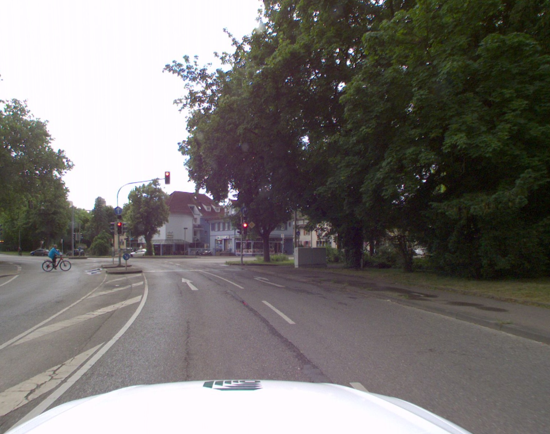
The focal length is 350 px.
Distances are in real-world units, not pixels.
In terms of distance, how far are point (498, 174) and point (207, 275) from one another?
41.5 ft

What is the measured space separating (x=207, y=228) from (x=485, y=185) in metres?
69.7

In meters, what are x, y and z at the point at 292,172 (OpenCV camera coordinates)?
(0.74, -2.19, 18.44)

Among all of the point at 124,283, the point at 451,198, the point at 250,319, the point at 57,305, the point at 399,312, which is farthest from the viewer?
the point at 124,283

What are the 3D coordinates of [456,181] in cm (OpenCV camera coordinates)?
(620, -115, 1343)

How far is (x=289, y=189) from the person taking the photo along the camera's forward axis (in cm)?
1983

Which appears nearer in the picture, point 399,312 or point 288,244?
point 399,312

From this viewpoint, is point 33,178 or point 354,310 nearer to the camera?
point 354,310

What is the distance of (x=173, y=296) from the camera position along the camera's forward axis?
10.5m

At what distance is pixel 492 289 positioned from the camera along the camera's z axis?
10.1m

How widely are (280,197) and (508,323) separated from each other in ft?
56.8

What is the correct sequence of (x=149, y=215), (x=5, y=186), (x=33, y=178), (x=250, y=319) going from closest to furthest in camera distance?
1. (x=250, y=319)
2. (x=5, y=186)
3. (x=33, y=178)
4. (x=149, y=215)

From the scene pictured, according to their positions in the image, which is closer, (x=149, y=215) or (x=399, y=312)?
(x=399, y=312)

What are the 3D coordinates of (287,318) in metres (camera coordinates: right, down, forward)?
(0.21, 2.11, 7.27)

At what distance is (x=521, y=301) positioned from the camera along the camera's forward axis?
8.67 m

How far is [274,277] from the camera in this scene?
16898 millimetres

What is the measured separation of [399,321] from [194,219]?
72128 millimetres

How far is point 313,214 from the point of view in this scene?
18.6 meters

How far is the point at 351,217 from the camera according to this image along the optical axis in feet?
60.4

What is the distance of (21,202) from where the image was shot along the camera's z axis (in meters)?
41.4

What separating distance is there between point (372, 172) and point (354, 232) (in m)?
8.59

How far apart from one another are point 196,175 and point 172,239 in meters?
51.9

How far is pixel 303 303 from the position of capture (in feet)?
30.2
